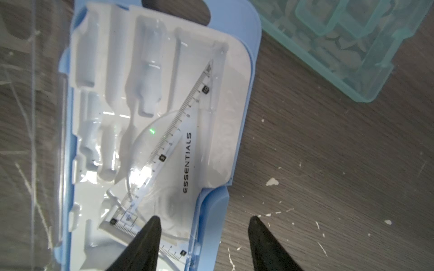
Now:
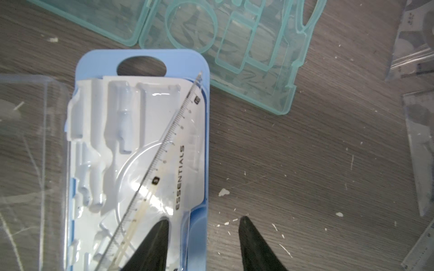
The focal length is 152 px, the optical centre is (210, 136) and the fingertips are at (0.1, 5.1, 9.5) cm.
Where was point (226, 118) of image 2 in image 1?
[293, 94]
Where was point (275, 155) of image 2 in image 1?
[339, 149]
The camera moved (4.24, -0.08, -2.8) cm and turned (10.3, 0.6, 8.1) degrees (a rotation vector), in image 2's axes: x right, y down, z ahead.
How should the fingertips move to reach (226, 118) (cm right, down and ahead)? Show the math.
In image 1: (293, 94)
Lens distortion: small
Without the rotation = (293, 94) rotated by (-10.3, -0.6, -8.1) degrees = (283, 112)
Parallax in x = 283 - 226 = 57 px
Pixels from centre = 283 - 210 = 73 px
Depth = (focal length * move right - pixels from centre * move ahead) / parallax = (152 * 4.24 - 73 * (-2.8)) / 57 = (644.48 - (-204.4)) / 57 = 848.88 / 57 = 14.9 cm
Right of the camera ≈ 1.6 cm
Down from the camera ≈ -1.6 cm
Offset = (right, down, depth) - fingertips = (1.6, -1.6, 14.9) - (0.1, 5.1, 9.5) = (1.5, -6.7, 5.4) cm
Would the fingertips close on that exact spot? no
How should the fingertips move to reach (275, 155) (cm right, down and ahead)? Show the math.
In image 1: (339, 149)
Lens distortion: small
Without the rotation = (339, 149) rotated by (-10.3, -0.6, -8.1) degrees = (341, 158)
Parallax in x = 341 - 275 = 66 px
Pixels from centre = 341 - 210 = 131 px
Depth = (focal length * move right - pixels from centre * move ahead) / parallax = (152 * 4.24 - 131 * (-2.8)) / 66 = (644.48 - (-366.8)) / 66 = 1011.28 / 66 = 15.3 cm
Right of the camera = (x - centre x) * depth / focal length = (275 - 210) * 15.3 / 152 = 6.5 cm
Down from the camera = (y - centre y) * depth / focal length = (155 - 136) * 15.3 / 152 = 1.9 cm
Offset = (right, down, depth) - fingertips = (6.5, 1.9, 15.3) - (0.1, 5.1, 9.5) = (6.4, -3.2, 5.8) cm
Would the fingertips close on that exact spot? no
